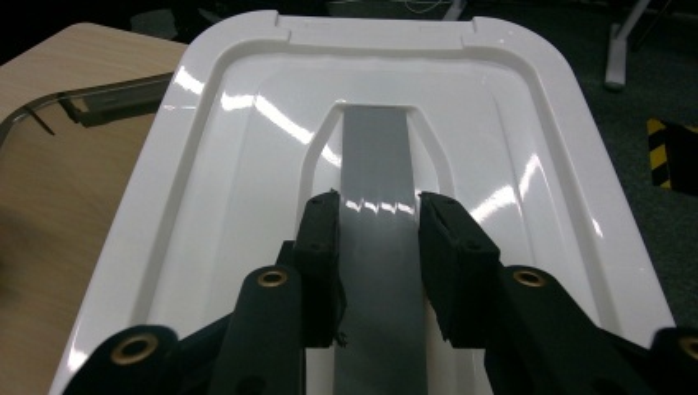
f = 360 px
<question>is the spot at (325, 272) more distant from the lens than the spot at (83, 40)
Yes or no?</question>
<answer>no</answer>
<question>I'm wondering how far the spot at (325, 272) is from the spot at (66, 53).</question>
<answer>Looks like 65.5cm.</answer>
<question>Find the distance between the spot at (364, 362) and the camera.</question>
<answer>Looks like 8.8cm.</answer>
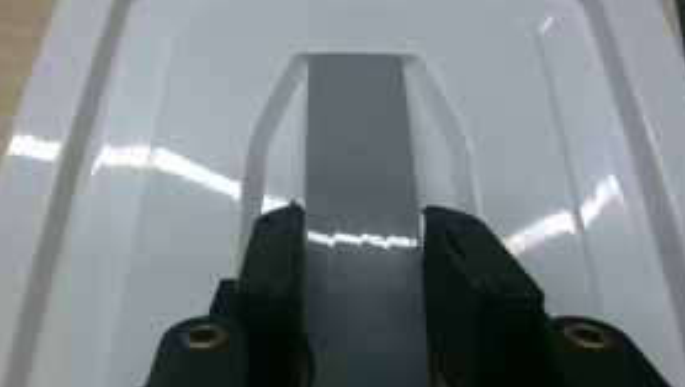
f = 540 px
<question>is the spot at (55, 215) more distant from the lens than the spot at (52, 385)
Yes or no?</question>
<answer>yes</answer>
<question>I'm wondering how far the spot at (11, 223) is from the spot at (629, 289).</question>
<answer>Looks like 15.1cm.</answer>
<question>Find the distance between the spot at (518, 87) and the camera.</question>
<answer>Looks like 15.0cm.</answer>
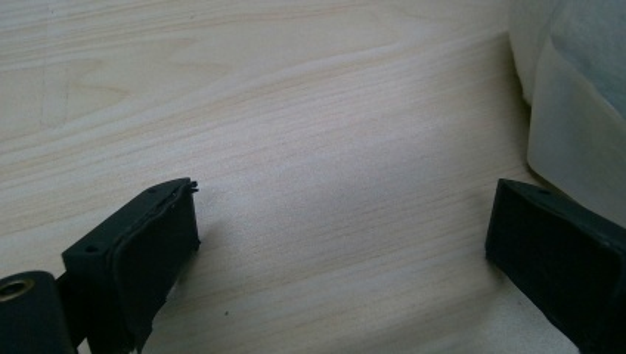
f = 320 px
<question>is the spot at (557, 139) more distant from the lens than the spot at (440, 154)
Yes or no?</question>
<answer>no</answer>
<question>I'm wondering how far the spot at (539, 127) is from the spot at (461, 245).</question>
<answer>Looks like 4.4cm.</answer>
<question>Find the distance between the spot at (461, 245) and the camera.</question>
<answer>Looks like 10.7cm.</answer>
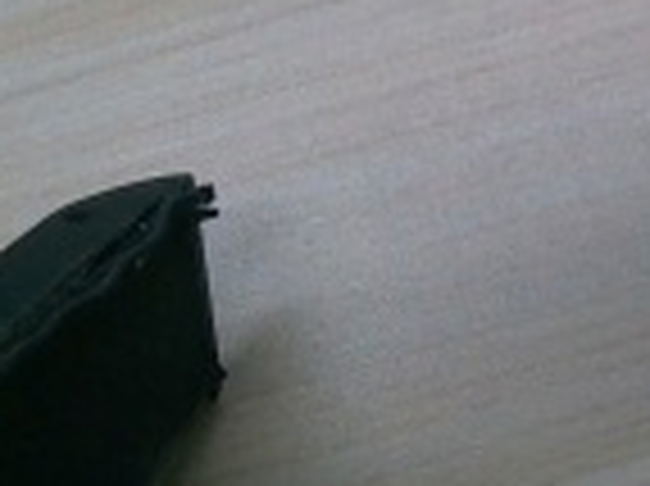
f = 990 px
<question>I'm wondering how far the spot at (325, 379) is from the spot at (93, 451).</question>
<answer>Looks like 3.4cm.</answer>
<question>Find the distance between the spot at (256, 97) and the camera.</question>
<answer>Looks like 12.3cm.</answer>
